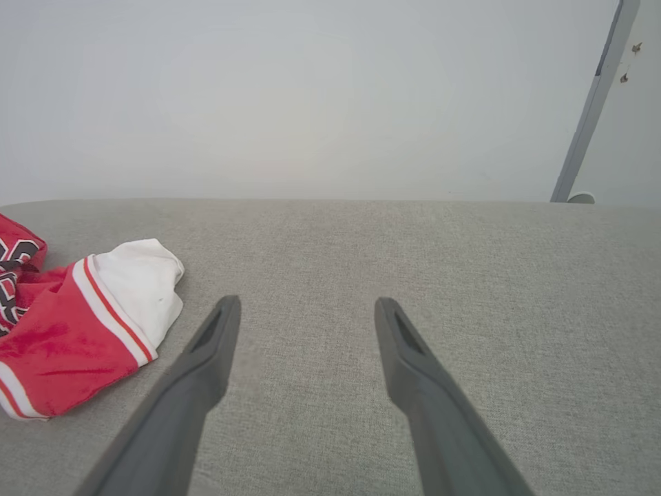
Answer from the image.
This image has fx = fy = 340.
Question: What's the z-distance of the surface at column 74, row 136 from the camera, in millimetres? Leave out the unit.
Answer: 571

Question: Check whether the surface at column 85, row 172 lies at a greater depth than the surface at column 248, row 120. Write 1 for yes and 0 for no.
Answer: 1

Question: nearer the camera? the surface at column 321, row 164 or the surface at column 541, row 419
Answer: surface at column 541, row 419

Question: distance camera the surface at column 84, row 54
In millimetres, please. Leave out the unit.
Answer: 488

Question: More than 190 millimetres between the camera and the surface at column 654, row 260? Write 1 for yes and 0 for no.
Answer: 1

